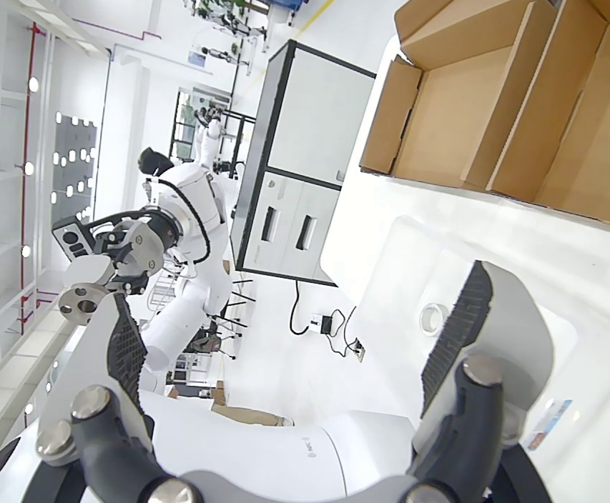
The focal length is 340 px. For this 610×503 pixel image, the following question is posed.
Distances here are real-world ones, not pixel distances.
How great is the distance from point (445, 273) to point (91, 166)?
6707 mm

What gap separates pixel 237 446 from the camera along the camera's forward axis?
433 mm

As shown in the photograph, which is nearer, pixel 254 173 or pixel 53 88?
pixel 254 173

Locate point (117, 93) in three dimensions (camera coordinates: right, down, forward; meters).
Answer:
(-3.119, -2.588, 5.697)

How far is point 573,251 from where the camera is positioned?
34.2 centimetres

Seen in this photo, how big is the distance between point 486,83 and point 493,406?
56.8 cm

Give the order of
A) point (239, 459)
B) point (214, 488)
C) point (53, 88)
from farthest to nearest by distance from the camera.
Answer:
point (53, 88) → point (239, 459) → point (214, 488)

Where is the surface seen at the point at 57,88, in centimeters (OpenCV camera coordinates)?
(-404.7, -265.0, 556.2)

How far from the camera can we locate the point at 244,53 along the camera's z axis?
556.8 cm

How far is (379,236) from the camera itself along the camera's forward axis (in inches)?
27.88

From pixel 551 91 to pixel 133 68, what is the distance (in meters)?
6.743

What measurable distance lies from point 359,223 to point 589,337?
0.534 meters

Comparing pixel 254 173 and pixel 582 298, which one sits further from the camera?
pixel 254 173

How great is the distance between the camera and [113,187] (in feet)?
19.470

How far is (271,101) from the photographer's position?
1088 millimetres

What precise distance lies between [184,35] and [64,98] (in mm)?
2207

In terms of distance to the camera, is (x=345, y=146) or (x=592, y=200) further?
(x=345, y=146)

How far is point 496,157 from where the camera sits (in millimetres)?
414

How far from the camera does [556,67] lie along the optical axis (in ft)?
1.150

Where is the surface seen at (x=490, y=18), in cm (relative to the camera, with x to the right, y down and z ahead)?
(24.3, -30.9, 45.8)

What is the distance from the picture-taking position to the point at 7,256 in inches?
202.22

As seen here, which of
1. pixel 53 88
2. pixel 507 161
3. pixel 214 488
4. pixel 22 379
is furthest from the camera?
pixel 53 88

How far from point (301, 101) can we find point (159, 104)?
226.14 inches
